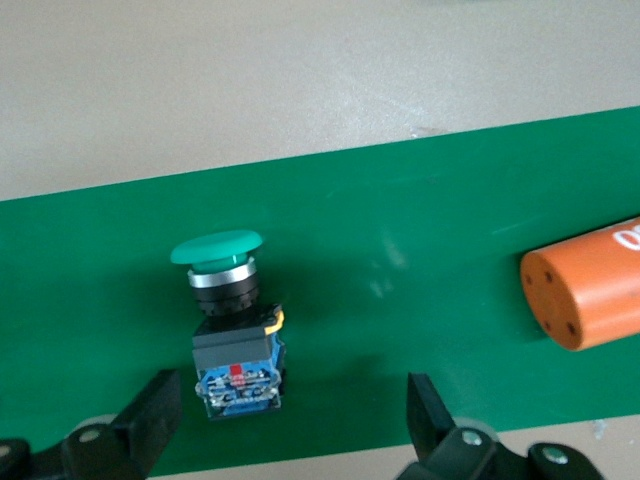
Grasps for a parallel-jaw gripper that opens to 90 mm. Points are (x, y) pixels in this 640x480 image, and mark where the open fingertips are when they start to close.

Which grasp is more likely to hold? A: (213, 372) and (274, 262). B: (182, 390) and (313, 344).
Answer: B

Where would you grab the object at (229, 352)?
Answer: [[181, 332], [303, 301]]

